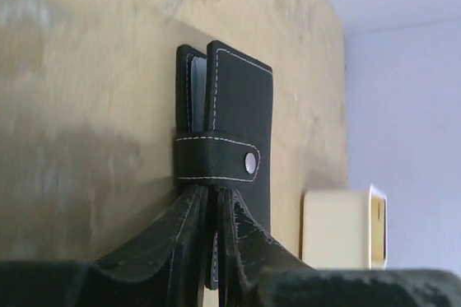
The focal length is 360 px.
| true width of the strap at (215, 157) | 22mm. |
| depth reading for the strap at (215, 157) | 150mm. |
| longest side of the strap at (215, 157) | 42mm. |
